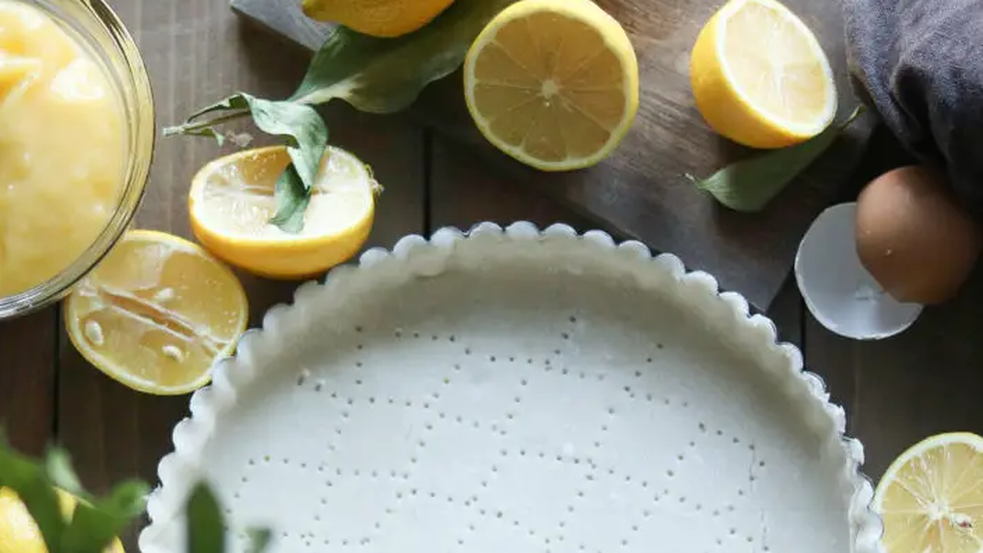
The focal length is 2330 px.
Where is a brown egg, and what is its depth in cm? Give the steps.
Pixel: (916, 235)
Endpoints: (880, 178), (950, 299)
Size in pixels = sqrt((950 - 880)^2 + (299 - 178)^2) = 140 px
True size: about 4.6 cm
Depth = focal length * true size / size in pixels = 2330 * 4.6 / 140 = 76.6 cm
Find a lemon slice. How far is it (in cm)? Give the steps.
Pixel: (253, 210)
Endpoints: (189, 208), (373, 215)
Size in pixels = sqrt((373 - 189)^2 + (215 - 208)^2) = 184 px
True size: about 6.1 cm
Depth = focal length * true size / size in pixels = 2330 * 6.1 / 184 = 77.2 cm
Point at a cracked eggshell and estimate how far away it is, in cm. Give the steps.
Pixel: (846, 281)
Endpoints: (811, 224), (881, 338)
Size in pixels = sqrt((881 - 811)^2 + (338 - 224)^2) = 134 px
True size: about 4.6 cm
Depth = focal length * true size / size in pixels = 2330 * 4.6 / 134 = 80.0 cm
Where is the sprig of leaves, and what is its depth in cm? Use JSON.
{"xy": [351, 84], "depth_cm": 78.1}
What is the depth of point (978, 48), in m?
0.737
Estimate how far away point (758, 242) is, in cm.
79.3
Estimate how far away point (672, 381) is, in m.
0.789
